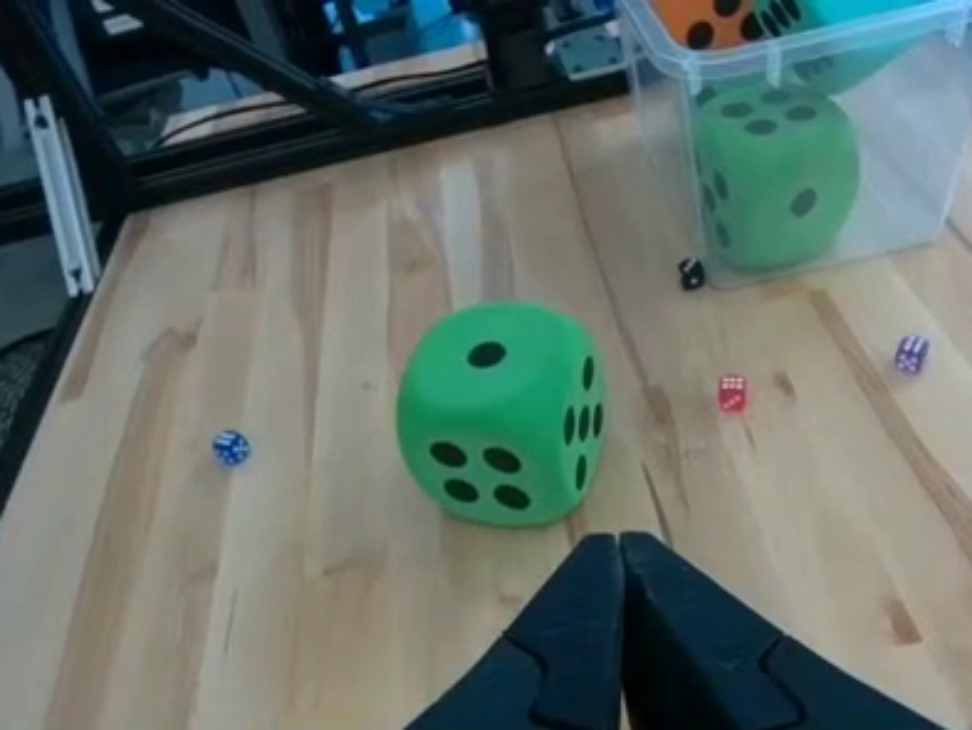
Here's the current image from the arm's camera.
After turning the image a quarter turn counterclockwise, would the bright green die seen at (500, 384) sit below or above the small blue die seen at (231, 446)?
Above.
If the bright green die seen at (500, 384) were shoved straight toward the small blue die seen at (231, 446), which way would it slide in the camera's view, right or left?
Left.
